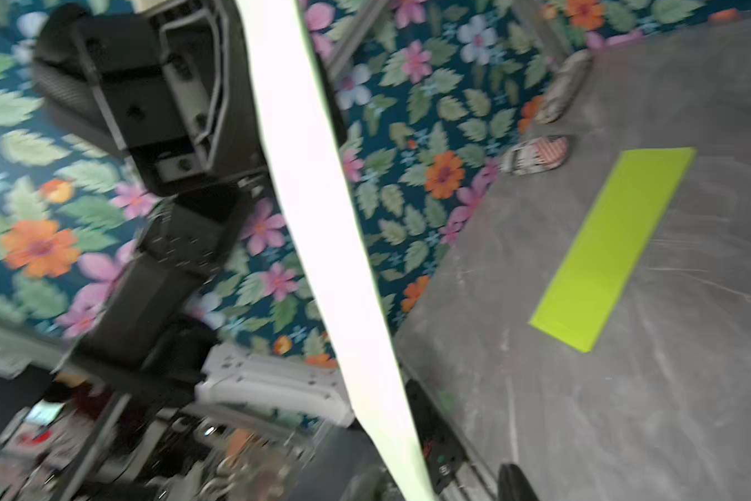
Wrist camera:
Q1. Someone sees this photo reflected in a mirror. Which half, left or right, should they look at to find the marble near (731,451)?
A1. left

Q2. A person stands in front of the camera, facing it. Which of their hands, right or left, is farther from the marble?
A2. right

